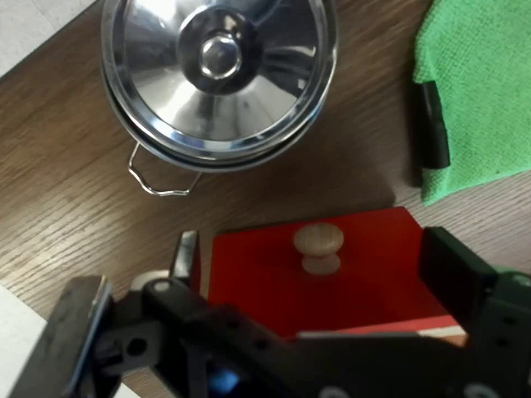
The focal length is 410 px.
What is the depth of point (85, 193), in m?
0.242
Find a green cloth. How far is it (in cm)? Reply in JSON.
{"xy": [514, 99], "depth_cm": 19.8}
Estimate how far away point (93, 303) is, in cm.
10.3
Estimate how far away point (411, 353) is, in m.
0.090
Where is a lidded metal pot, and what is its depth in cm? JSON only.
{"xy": [221, 105], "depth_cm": 19.4}
